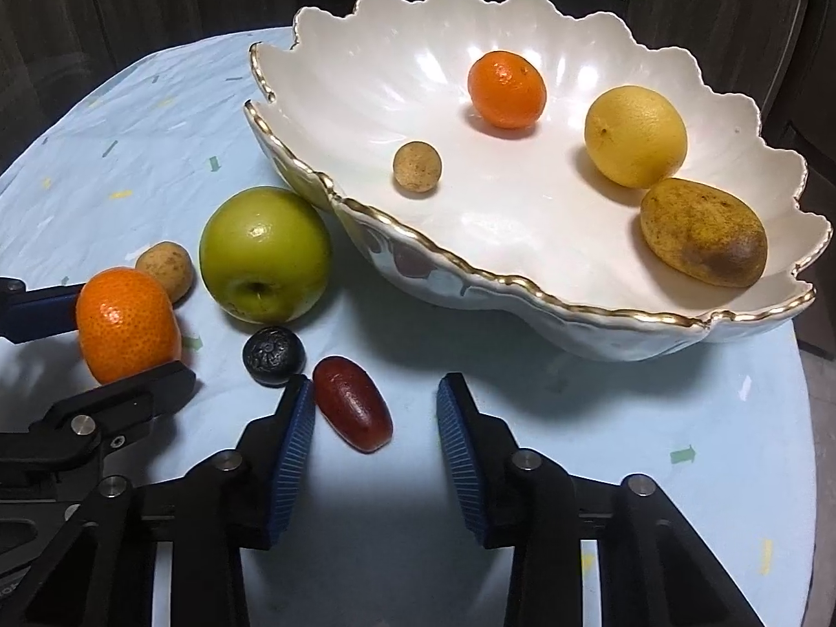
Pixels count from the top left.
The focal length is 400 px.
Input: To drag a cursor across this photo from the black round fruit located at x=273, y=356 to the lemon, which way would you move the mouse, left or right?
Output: right
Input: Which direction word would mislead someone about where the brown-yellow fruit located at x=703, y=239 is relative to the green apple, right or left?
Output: left
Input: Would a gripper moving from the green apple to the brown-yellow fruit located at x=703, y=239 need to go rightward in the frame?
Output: yes
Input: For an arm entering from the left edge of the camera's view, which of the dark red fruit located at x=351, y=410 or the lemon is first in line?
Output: the dark red fruit
